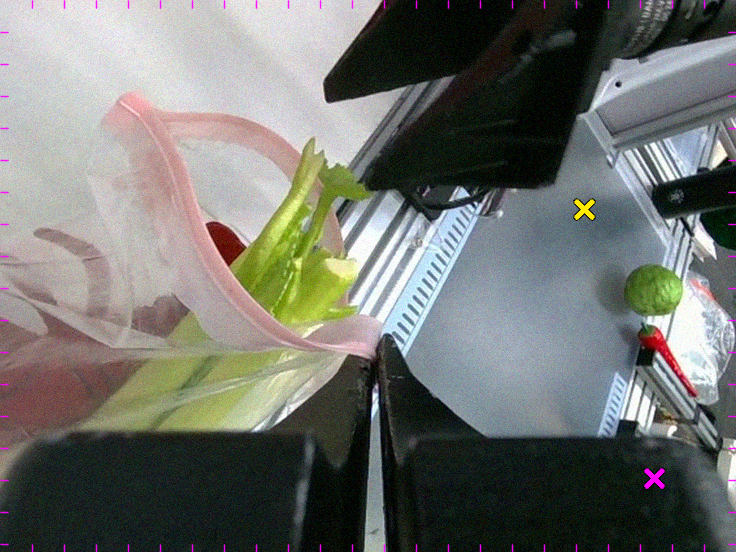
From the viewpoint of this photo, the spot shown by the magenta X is 3 cm away.
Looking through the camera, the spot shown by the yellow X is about 72 cm away.
